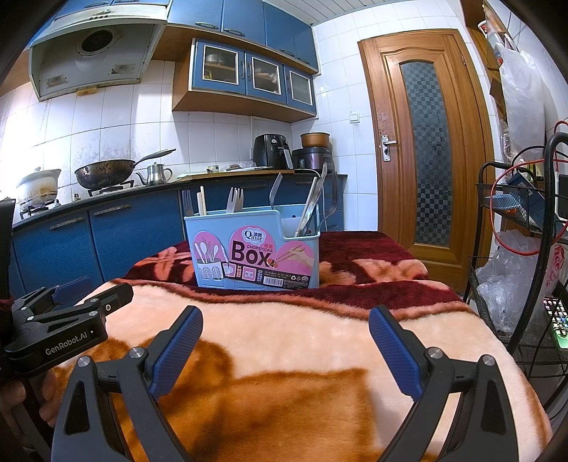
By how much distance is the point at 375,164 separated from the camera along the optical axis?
140.1 cm

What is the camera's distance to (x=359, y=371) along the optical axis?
0.461 feet

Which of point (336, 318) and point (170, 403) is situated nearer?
point (170, 403)

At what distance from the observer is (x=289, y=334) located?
0.641 feet

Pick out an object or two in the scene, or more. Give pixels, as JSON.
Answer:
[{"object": "black wire rack", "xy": [514, 249]}]

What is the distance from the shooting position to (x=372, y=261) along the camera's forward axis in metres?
0.35

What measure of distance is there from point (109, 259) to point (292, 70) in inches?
68.55

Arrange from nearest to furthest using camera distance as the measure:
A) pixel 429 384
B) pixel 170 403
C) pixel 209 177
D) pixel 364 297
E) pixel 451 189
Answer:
pixel 429 384
pixel 170 403
pixel 364 297
pixel 209 177
pixel 451 189

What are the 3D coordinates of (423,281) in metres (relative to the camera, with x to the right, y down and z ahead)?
(0.196, 0.049, 0.259)

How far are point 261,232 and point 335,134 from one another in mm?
1605

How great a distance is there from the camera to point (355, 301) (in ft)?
0.79

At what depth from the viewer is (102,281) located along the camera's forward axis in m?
0.59

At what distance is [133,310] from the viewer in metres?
0.23

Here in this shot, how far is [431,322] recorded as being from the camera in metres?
0.18

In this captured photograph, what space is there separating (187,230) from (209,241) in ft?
0.14

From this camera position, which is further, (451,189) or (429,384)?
(451,189)

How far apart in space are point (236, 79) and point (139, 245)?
1.09 metres

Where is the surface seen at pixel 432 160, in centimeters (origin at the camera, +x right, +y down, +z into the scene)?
(93.3, -54.3, 106.8)
